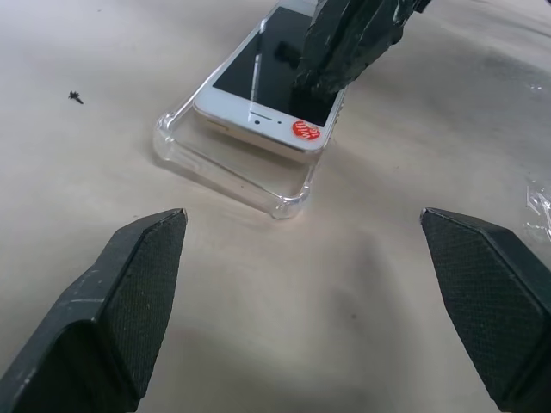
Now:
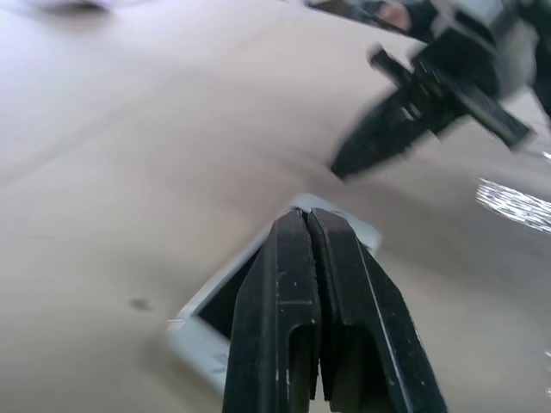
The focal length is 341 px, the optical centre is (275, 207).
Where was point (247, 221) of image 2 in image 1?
[211, 49]
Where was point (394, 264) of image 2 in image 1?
[370, 100]
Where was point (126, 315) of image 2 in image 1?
[61, 105]
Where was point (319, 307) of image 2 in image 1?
on the gripper
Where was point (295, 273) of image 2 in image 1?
on the gripper
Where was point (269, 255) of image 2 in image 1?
on the gripper
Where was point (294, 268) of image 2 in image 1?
on the gripper
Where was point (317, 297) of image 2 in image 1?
on the gripper
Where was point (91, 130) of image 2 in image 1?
out of view
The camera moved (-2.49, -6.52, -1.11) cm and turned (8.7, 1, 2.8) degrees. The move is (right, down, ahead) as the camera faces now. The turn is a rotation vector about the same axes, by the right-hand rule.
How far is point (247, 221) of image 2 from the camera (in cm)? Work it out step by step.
Same point in image 1: (211, 49)
Lens distortion: small
Without the rotation = (211, 49) rotated by (-8.7, -1, -2.8) degrees = (202, 111)
Disparity in y = 111 − 221 = -110 px
Pixels from centre = 111 − 207 = -96 px
Depth = (focal length × move down − pixels from centre × move ahead) ÷ disparity = (341 × (-6.52) − (-96) × (-1.11)) ÷ (-110) = (-2223.32 − 106.56) ÷ (-110) = -2329.88 ÷ (-110) = 21.2 cm
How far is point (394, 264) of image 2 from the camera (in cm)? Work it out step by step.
Same point in image 1: (370, 100)
Lens distortion: small
Without the rotation = (370, 100) rotated by (-8.7, -1, -2.8) degrees = (356, 151)
Disparity in y = 151 − 264 = -113 px
Pixels from centre = 151 − 207 = -56 px
Depth = (focal length × move down − pixels from centre × move ahead) ÷ disparity = (341 × (-6.52) − (-56) × (-1.11)) ÷ (-113) = (-2223.32 − 62.16) ÷ (-113) = -2285.48 ÷ (-113) = 20.2 cm
